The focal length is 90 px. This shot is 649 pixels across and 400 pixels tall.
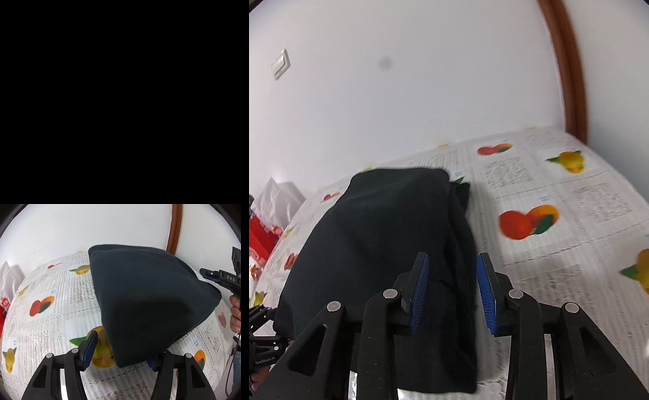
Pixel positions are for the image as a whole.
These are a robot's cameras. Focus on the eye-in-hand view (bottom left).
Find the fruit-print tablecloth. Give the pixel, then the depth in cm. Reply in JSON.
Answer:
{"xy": [52, 324], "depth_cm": 13.8}

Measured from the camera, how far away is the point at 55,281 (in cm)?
22.3

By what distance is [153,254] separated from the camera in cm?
15.4

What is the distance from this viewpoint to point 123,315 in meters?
0.08

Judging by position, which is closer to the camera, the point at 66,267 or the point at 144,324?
the point at 144,324

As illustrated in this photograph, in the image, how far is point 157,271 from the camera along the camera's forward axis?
11.4 cm

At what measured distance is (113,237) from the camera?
1.271 ft

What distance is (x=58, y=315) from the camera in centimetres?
15.0

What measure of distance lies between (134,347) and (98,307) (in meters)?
0.11

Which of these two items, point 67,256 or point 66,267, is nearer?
point 66,267

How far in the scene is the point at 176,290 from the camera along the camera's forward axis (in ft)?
0.31

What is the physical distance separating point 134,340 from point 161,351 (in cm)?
2.9

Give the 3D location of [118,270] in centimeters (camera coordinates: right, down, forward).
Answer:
(-0.1, -5.1, 11.4)

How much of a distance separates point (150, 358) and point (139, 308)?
4.9 cm

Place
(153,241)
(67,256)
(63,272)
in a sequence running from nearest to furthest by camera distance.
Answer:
1. (63,272)
2. (67,256)
3. (153,241)

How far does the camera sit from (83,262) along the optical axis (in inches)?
11.71

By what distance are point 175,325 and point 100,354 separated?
0.332 feet

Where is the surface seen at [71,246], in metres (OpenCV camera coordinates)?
(-0.245, -0.318, 0.345)
